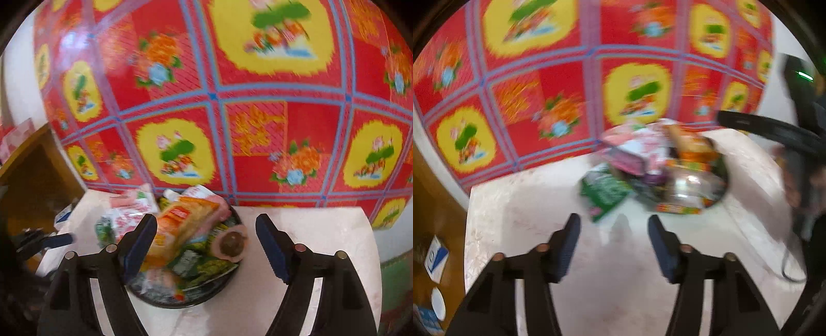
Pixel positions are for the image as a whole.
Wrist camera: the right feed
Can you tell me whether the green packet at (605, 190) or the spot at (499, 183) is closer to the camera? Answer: green packet at (605, 190)
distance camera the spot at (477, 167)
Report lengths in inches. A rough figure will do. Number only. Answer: 8
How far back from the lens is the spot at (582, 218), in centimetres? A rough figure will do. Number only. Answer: 17
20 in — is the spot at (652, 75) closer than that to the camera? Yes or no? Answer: Yes.
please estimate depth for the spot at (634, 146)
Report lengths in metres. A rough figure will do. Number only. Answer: 0.17
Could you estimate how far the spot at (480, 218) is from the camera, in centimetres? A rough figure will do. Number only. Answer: 16
